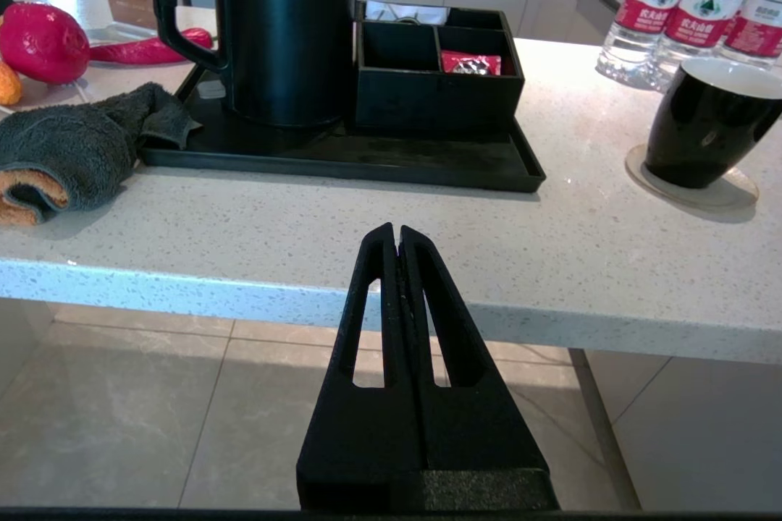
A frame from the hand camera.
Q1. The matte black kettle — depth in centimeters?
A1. 42.6 cm.

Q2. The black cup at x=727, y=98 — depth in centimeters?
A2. 38.4 cm.

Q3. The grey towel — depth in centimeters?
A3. 32.2 cm.

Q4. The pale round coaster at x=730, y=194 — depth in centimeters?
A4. 44.8 cm.

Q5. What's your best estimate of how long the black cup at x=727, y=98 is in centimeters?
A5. 12.2 cm.

